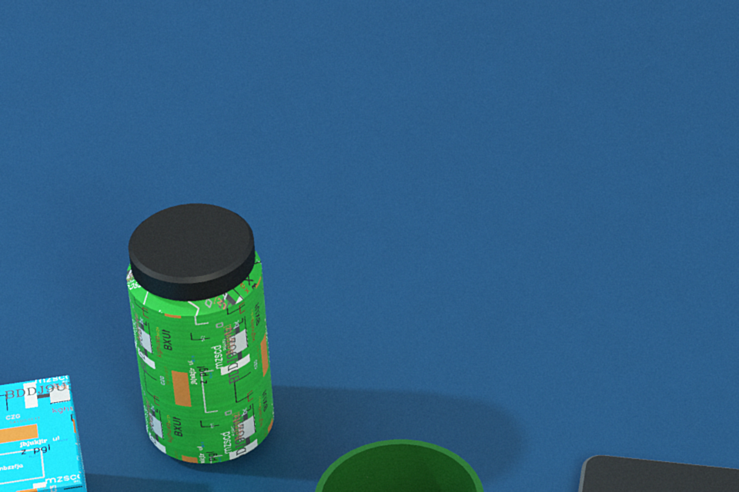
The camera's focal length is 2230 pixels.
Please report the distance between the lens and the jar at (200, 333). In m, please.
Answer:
1.060 meters
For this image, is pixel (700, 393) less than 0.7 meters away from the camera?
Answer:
no
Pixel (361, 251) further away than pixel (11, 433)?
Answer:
yes
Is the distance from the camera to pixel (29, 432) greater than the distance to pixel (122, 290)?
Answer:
no
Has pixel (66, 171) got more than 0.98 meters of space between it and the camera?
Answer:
yes
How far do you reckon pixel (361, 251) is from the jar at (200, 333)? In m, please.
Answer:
0.208 meters
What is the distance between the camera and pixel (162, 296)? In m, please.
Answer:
1.052 meters
